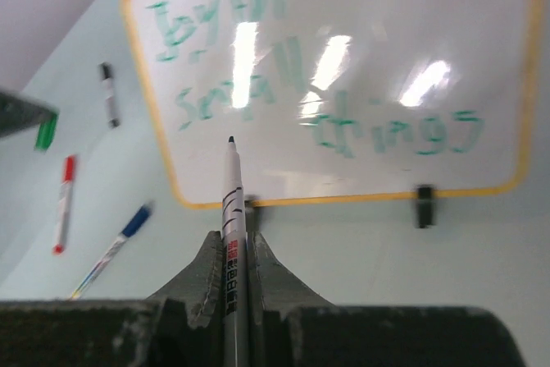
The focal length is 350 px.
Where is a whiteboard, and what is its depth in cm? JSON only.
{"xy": [367, 94], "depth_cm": 26.3}
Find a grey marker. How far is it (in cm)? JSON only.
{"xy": [106, 73], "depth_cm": 54.7}
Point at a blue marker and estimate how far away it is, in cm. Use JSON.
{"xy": [143, 213], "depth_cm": 39.9}
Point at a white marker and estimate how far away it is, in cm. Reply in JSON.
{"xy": [68, 174], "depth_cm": 47.8}
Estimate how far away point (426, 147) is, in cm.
26.4
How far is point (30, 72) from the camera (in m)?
0.70
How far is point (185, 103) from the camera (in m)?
0.32
